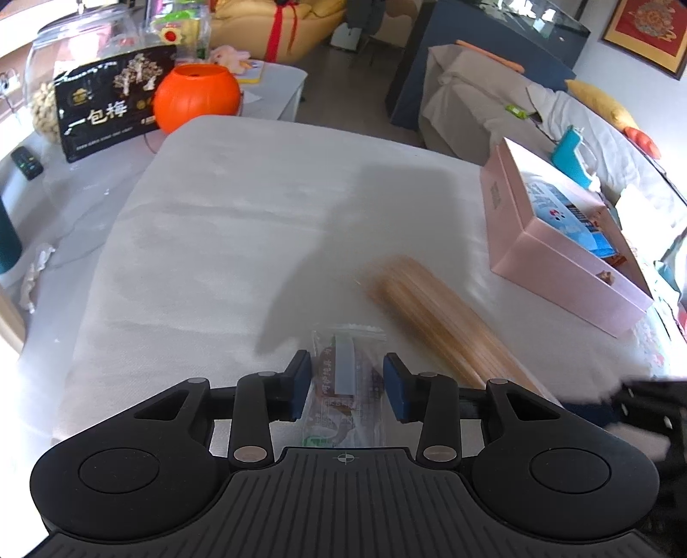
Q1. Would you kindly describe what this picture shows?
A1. A black gripper holds a small clear packet over a pale covered table, with an open box on the right and a living area with seating in the background.

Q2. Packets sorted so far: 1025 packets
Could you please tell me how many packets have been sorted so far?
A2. 1025 packets

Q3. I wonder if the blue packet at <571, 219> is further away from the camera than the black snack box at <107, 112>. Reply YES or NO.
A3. NO

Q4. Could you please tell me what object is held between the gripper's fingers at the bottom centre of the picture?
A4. It is a small clear plastic packet with something brownish inside.

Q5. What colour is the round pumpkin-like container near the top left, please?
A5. It is orange.

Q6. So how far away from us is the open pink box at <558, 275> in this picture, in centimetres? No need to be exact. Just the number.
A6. 24

